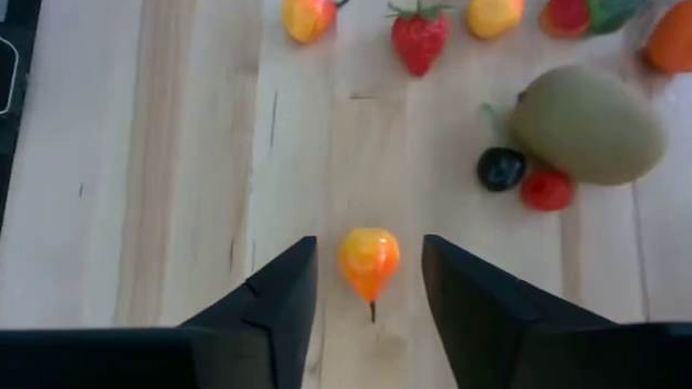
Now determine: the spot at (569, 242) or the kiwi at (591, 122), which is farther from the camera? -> the spot at (569, 242)
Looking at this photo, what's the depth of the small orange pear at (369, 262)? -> 0.175 meters.
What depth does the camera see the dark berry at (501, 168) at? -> About 0.190 meters from the camera.
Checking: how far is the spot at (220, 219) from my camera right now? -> 0.204 meters from the camera.
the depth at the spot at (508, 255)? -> Approximately 0.202 meters.
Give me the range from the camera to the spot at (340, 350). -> Estimated at 0.193 meters.
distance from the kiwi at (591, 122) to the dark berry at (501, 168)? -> 0.044 meters
